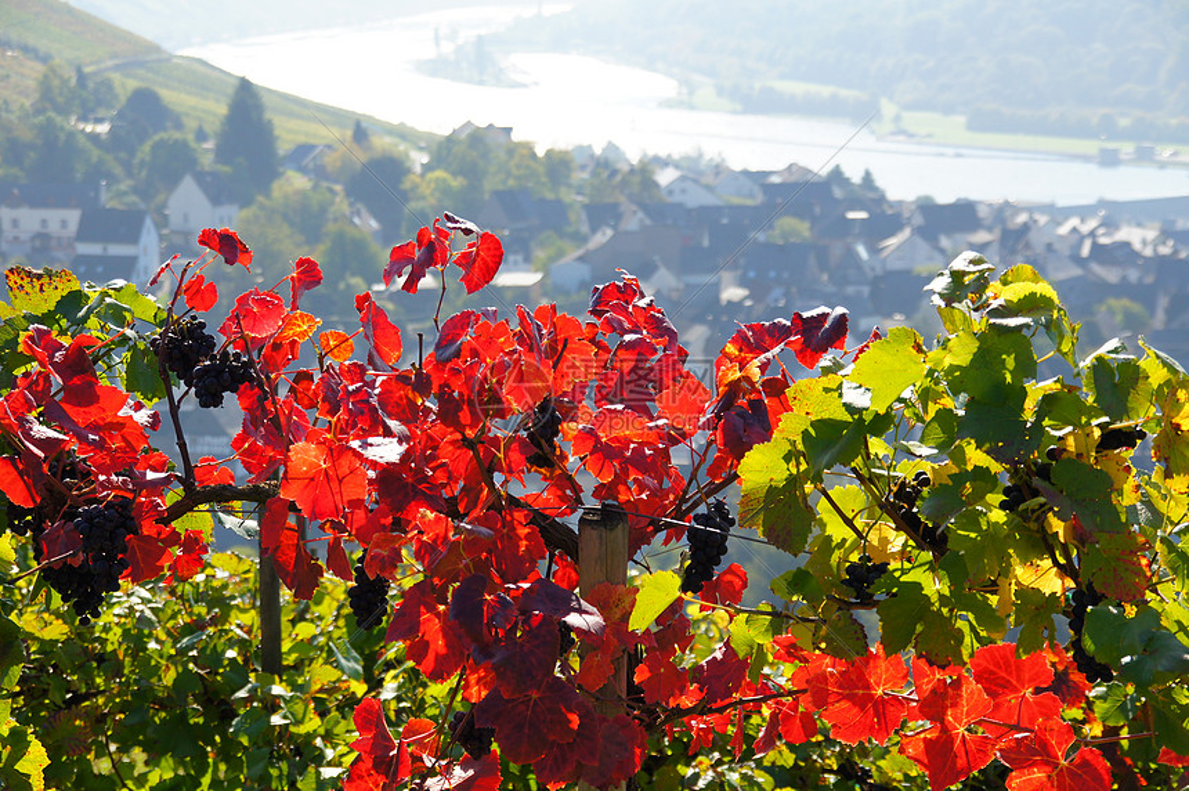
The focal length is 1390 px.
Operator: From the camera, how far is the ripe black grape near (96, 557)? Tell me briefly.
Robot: The ripe black grape near (96, 557) lies at roughly 1.62 meters from the camera.
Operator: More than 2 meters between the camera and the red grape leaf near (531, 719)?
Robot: no
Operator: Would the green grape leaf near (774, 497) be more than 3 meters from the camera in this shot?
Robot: no
